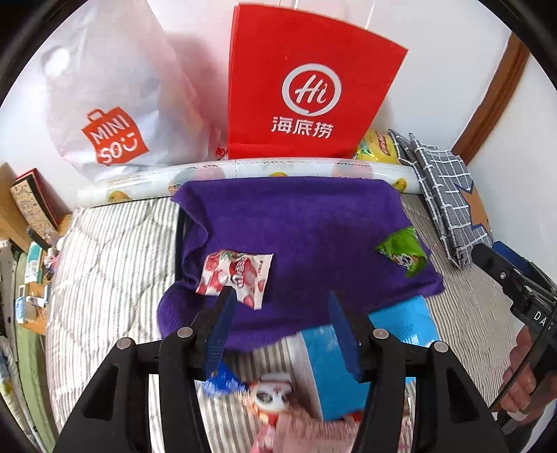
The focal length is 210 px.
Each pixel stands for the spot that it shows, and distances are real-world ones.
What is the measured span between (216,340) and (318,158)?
0.308m

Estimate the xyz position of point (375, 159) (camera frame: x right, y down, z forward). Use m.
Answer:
(0.186, -0.157, 0.384)

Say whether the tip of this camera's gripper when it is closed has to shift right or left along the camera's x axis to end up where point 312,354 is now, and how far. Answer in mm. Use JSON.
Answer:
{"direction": "right", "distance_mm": 25}

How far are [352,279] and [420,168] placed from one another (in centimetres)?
30.4

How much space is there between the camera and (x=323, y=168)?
31.6 cm

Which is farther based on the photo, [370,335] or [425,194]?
[425,194]

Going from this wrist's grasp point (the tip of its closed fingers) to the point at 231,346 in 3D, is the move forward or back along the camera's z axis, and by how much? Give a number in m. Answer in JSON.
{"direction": "forward", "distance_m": 0.040}

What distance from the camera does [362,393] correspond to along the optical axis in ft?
0.451

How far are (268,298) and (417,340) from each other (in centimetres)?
17.0

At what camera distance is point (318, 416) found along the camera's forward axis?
131 mm

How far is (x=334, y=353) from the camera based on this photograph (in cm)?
15.6

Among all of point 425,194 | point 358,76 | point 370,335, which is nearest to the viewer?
point 370,335

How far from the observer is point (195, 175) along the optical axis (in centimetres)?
26.7

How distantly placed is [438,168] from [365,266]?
1.168 ft

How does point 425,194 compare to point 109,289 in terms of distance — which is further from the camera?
point 425,194

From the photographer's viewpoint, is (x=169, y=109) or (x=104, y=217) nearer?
(x=169, y=109)

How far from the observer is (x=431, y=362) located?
53 mm

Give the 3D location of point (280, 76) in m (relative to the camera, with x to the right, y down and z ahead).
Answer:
(-0.003, -0.210, 0.223)

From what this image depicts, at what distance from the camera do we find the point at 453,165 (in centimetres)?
41.3

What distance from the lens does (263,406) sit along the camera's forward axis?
13.3 cm

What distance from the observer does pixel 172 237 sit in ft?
0.847

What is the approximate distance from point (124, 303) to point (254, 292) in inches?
6.40

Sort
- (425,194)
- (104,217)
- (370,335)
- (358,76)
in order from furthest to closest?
(425,194)
(104,217)
(358,76)
(370,335)

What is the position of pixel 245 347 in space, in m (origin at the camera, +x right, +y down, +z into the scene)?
(-0.035, 0.103, 0.180)

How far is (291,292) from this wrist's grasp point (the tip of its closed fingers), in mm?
115

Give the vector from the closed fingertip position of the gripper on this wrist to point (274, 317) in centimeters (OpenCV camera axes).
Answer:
(-0.8, 5.1, 8.9)

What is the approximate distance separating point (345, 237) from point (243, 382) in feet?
0.749
